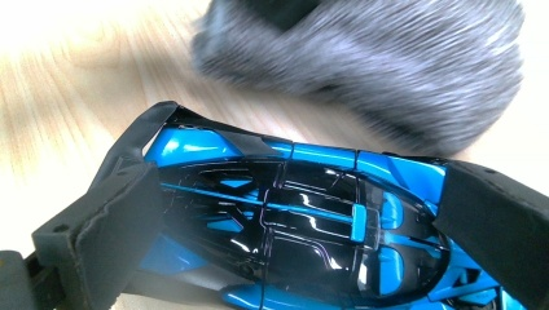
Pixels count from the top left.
Looking through the camera, the spot at column 469, row 131 is about 115 millimetres away.
Looking through the camera, the spot at column 311, row 74 is about 129 millimetres away.
The spot at column 56, row 187 lies at roughly 132 millimetres from the camera.
The spot at column 23, row 217 is at a depth of 126 millimetres.
